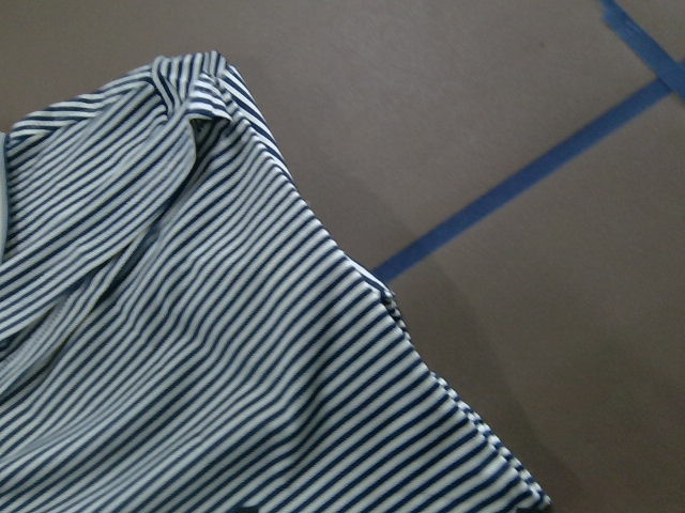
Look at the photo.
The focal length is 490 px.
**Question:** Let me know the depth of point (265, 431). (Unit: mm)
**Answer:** 202

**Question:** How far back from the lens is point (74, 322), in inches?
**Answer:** 9.8

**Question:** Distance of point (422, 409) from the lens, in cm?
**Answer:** 19.5

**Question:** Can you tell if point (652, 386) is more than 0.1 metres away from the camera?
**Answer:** Yes

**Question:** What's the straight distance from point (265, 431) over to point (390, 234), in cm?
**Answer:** 10.4

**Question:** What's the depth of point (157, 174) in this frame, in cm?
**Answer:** 26.0

